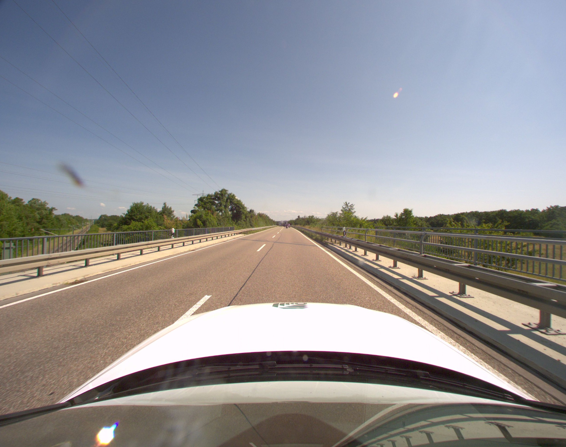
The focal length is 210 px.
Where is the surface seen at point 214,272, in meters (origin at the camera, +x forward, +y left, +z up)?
(6.75, 2.31, -1.59)

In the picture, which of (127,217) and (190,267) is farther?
(127,217)

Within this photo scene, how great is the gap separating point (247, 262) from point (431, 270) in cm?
622

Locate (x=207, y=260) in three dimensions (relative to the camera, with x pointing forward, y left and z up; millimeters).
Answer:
(9051, 3408, -1623)

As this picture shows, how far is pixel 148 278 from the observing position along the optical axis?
240 inches

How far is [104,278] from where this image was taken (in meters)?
6.15

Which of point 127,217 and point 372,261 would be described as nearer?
point 372,261

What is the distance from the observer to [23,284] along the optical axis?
5.22 meters

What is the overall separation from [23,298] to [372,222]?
99.5 ft

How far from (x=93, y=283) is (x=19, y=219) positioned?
89.9 metres

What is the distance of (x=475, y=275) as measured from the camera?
11.5 ft

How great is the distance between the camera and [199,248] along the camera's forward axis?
14192mm

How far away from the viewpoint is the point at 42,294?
4.75m

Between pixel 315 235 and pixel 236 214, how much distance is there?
26259mm

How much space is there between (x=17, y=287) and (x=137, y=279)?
2.39m

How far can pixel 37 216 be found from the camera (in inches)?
2881

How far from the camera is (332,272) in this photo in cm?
665

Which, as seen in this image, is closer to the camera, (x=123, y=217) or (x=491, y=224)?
(x=491, y=224)

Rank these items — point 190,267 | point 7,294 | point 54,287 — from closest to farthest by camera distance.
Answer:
point 7,294 < point 54,287 < point 190,267

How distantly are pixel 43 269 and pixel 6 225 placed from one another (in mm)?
70800

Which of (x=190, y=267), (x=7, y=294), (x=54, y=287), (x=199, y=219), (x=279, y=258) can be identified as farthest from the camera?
(x=199, y=219)

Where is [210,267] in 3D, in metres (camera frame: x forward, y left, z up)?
(7.66, 2.77, -1.61)

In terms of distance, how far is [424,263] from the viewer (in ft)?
15.9
